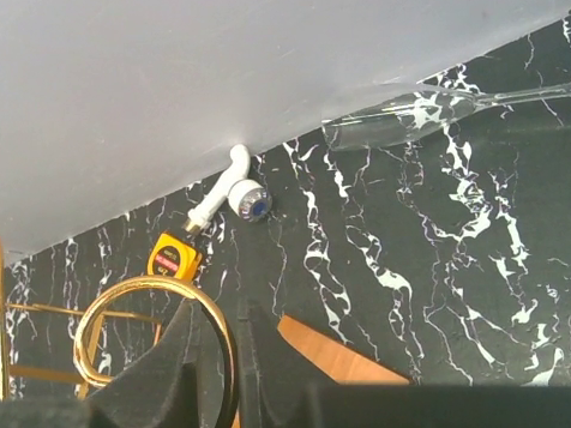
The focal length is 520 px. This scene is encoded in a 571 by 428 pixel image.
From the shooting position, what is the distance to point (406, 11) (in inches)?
17.39

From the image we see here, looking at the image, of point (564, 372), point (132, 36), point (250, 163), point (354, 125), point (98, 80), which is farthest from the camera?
point (250, 163)

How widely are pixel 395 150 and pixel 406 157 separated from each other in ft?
0.042

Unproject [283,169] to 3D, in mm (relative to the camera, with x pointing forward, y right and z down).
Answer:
(548, -4, -46)

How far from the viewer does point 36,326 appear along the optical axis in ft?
2.164

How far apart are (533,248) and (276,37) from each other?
0.263 m

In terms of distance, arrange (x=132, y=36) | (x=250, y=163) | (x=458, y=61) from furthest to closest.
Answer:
1. (x=250, y=163)
2. (x=458, y=61)
3. (x=132, y=36)

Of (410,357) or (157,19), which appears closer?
(157,19)

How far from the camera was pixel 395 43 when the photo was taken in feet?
1.551

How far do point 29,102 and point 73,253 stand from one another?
10.66 inches

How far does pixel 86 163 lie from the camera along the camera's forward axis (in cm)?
54.5

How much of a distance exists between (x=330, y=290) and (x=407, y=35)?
0.233m

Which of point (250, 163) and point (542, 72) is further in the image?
point (250, 163)

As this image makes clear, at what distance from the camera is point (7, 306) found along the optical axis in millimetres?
663

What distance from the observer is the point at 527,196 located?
0.430 meters

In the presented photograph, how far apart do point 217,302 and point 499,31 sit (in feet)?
1.178

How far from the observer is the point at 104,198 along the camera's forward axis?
611mm

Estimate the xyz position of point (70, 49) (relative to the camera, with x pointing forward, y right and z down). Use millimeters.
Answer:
(410, -174, -133)

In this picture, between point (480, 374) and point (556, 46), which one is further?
point (556, 46)

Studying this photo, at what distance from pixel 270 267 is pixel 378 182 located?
5.20 inches

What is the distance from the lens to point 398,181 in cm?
48.5

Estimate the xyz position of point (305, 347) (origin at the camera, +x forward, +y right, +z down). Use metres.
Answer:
(0.469, 0.017, 0.120)

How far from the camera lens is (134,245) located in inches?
24.31
